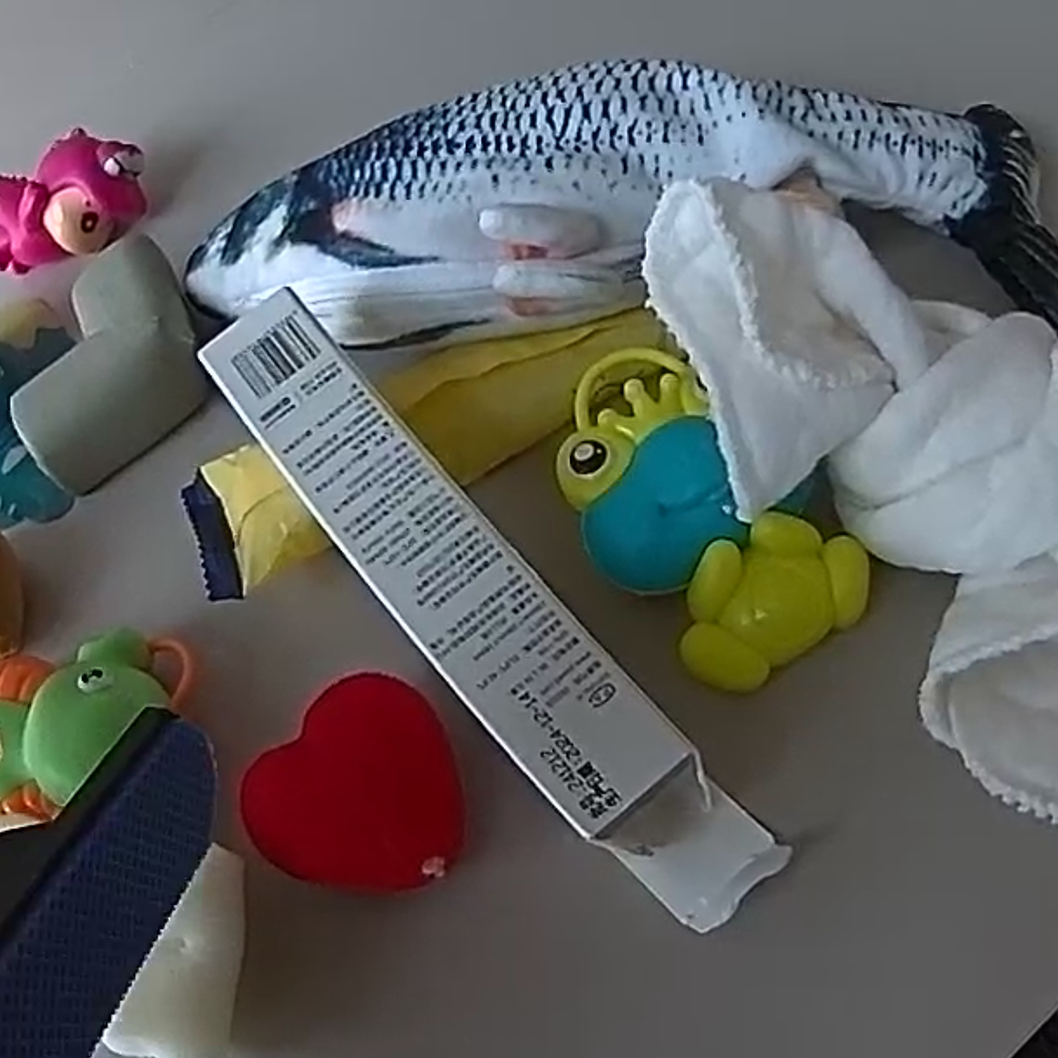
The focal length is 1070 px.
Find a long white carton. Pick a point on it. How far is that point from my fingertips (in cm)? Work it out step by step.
Where the fingertips would meet: pixel (656, 706), depth ≈ 12.9 cm
Long white carton: pixel (539, 681), depth ≈ 19.9 cm
Ahead = object depth - fingertip depth = 19.9 - 12.9 = 7.0 cm
Right of the fingertips ≈ -2.2 cm
Down from the fingertips ≈ 1.5 cm
Straight-line distance = √(ahead² + right² + down²) = √(7.0² + (-2.2)² + 1.5²) = 7.5 cm
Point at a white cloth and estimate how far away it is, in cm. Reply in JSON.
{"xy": [973, 445], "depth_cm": 20.5}
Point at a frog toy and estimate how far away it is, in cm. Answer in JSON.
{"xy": [37, 728], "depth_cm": 20.6}
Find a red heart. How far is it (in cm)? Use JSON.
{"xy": [355, 800], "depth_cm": 19.9}
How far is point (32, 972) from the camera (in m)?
0.066
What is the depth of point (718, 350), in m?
0.199
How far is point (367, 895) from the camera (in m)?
0.206
